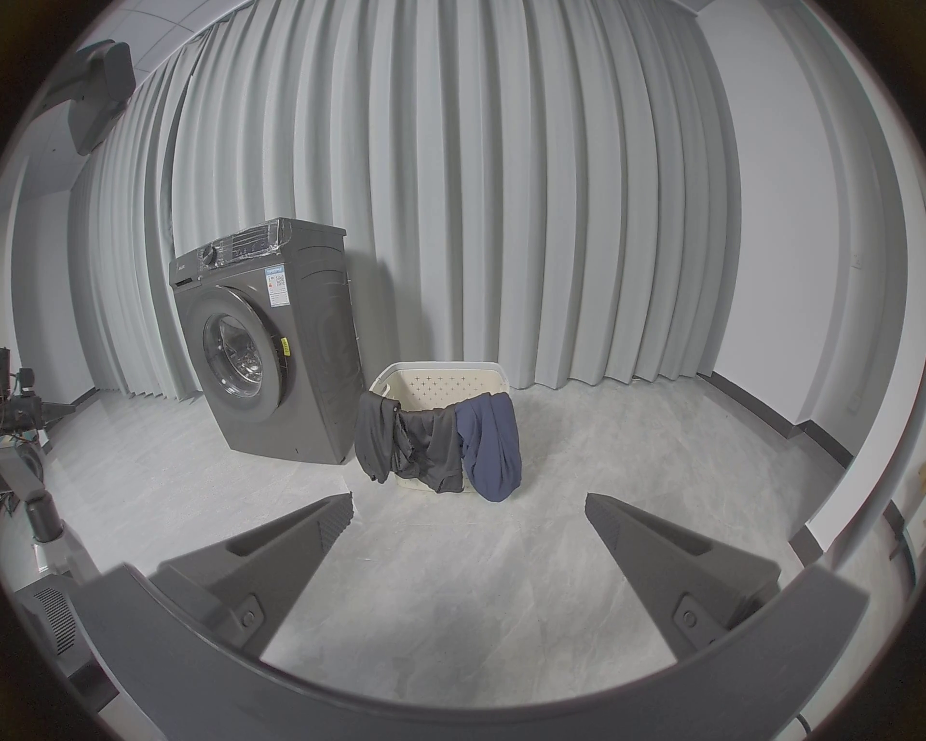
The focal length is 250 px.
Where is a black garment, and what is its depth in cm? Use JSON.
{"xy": [410, 444], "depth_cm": 61.5}
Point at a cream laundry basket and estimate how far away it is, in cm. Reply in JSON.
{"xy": [419, 387], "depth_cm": 86.8}
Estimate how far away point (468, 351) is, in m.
1.297
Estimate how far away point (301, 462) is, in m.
0.845
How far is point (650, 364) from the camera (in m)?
1.312
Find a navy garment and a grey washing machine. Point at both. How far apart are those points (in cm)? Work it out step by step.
Navy garment: at (490, 448), depth ~ 59.0 cm
Grey washing machine: at (262, 297), depth ~ 58.1 cm
Offset across the image ~ 75.0 cm
Depth offset = 59.0 - 58.1 = 0.9 cm
Distance = sqrt(offset across the image**2 + depth offset**2) = sqrt(75.0**2 + 0.9**2) = 75.0 cm
